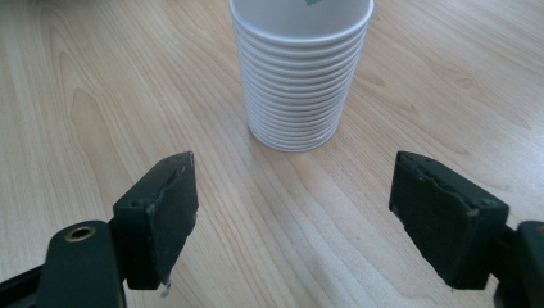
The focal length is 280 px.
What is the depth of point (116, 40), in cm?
27.7
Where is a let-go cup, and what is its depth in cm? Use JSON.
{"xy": [299, 35], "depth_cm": 12.3}
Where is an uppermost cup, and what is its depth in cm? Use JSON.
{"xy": [289, 22], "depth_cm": 11.9}
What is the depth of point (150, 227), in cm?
6.5
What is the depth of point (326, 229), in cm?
17.6
